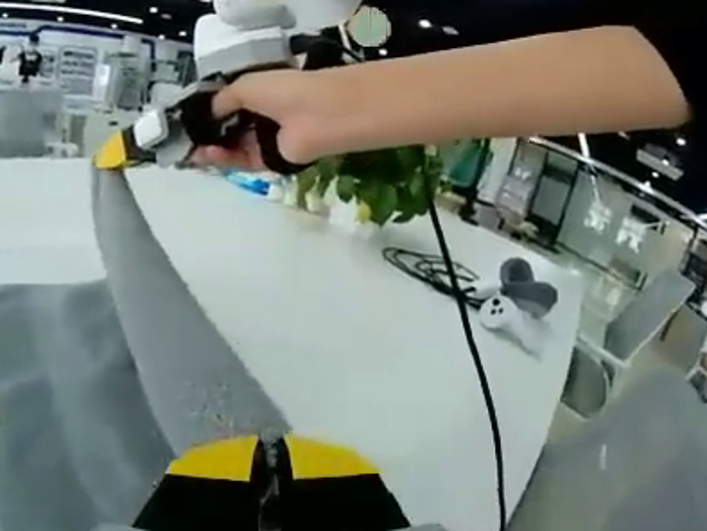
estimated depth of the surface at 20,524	0.109m
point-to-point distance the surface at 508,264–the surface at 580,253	5.334m
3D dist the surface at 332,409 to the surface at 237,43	0.305m
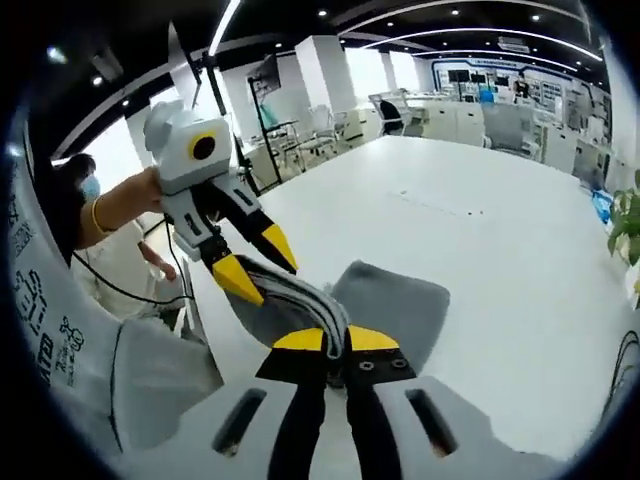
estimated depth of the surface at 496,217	0.384m
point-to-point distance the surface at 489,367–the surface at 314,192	0.665m
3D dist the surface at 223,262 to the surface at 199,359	0.267m
